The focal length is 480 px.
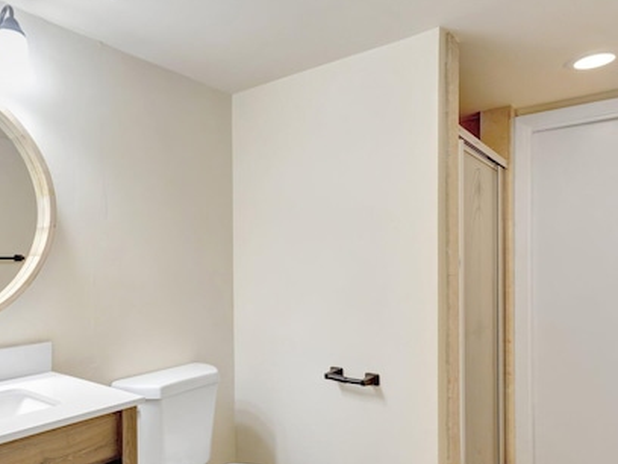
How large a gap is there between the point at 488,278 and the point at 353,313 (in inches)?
35.3

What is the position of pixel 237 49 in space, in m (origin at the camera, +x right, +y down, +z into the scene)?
(-0.30, -0.73, 1.95)

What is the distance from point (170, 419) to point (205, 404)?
0.18 metres

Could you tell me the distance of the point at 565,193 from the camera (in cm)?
279

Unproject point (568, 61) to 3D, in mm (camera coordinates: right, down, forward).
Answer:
(1090, -716, 2234)

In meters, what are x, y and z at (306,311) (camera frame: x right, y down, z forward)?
(-0.02, 0.37, 2.17)

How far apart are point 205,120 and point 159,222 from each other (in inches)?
22.6

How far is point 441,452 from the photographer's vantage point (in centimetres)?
181

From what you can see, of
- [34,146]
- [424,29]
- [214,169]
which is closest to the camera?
[34,146]

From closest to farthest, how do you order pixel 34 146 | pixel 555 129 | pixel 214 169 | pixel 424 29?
pixel 34 146 → pixel 424 29 → pixel 214 169 → pixel 555 129

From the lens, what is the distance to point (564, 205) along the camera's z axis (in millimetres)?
2794

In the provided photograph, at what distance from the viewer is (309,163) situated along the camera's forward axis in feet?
7.16

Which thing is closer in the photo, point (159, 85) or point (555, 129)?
point (159, 85)

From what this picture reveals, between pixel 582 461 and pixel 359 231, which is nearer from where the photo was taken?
pixel 359 231

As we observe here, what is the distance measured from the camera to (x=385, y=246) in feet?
6.46

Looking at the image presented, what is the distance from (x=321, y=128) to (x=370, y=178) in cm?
33

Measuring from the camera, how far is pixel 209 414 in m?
1.85

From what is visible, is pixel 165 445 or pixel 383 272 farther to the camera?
pixel 383 272

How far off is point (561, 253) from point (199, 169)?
2.01 meters

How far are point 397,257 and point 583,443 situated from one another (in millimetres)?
1697

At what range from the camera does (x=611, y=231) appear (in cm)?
268

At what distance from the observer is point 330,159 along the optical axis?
2121 millimetres

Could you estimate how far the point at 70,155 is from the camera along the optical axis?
1678 mm
